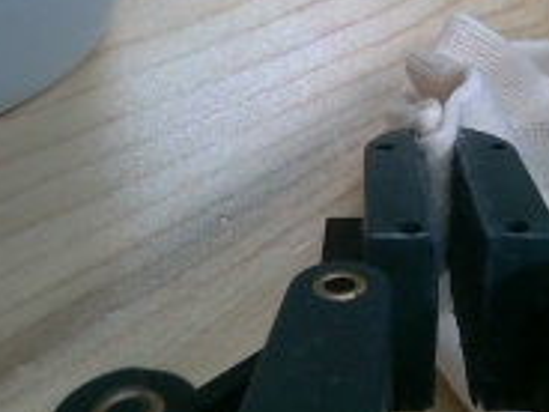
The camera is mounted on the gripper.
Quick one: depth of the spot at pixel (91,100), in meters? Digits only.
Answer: 0.140
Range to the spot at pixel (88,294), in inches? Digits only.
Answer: 5.0
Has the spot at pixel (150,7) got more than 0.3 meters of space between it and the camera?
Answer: no
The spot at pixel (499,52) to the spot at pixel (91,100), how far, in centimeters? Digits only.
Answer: 9.1
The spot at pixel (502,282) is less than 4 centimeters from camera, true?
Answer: no
